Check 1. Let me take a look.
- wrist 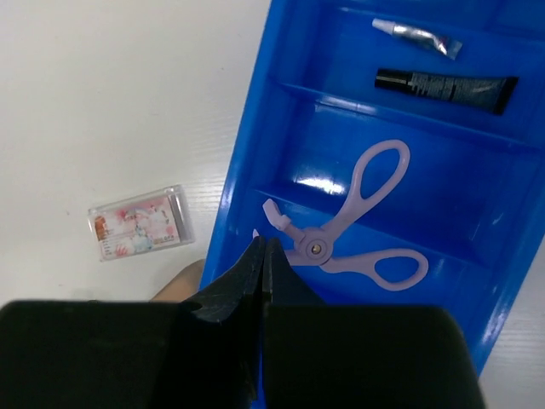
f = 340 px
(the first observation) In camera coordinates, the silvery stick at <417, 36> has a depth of 25.7 centimeters.
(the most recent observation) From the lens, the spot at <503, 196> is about 24.5 centimeters away.
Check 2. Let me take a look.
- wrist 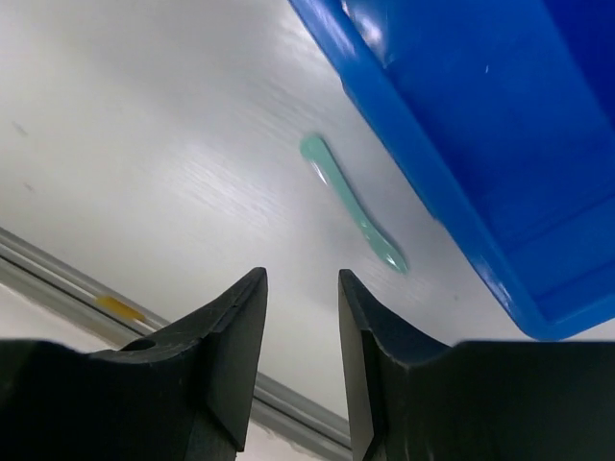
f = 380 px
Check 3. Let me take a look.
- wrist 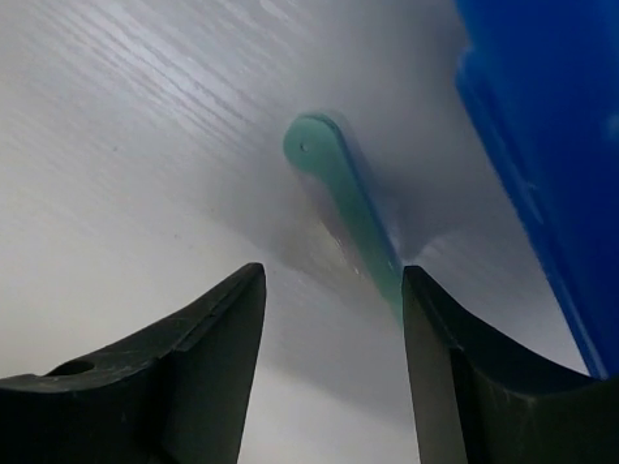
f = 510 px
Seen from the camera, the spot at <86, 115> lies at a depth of 14.5 centimeters.
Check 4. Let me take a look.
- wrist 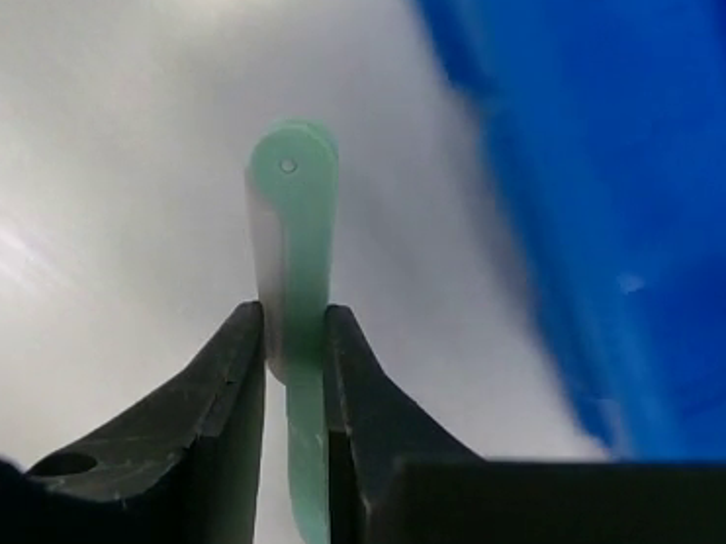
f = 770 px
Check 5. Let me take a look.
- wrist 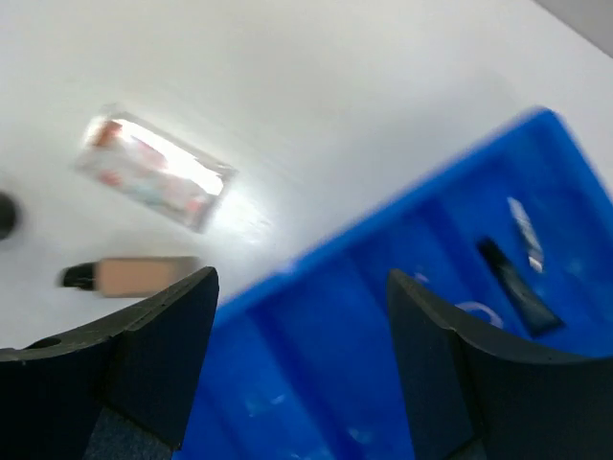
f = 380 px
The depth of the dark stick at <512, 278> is 31.4 centimeters.
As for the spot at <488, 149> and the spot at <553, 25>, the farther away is the spot at <553, 25>.
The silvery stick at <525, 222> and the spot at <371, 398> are 20.0 centimeters apart.
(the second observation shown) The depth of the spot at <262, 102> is 22.0 centimeters.
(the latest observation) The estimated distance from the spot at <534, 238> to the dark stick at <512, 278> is 4.2 centimeters.
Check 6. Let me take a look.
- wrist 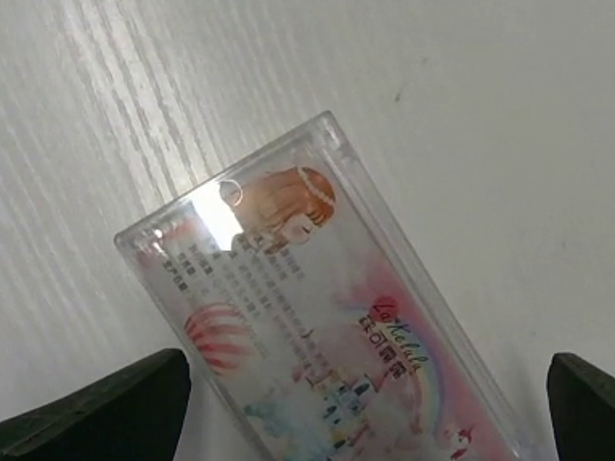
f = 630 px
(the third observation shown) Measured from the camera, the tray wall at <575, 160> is 12.6 centimeters away.
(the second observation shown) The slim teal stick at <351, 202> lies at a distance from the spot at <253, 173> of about 6.4 centimeters.
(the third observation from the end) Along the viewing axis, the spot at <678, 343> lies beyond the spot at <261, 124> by 3.6 centimeters.
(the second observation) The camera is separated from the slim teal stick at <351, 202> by 23.2 centimeters.
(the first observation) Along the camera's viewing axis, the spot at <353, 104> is 24.2 centimeters out.
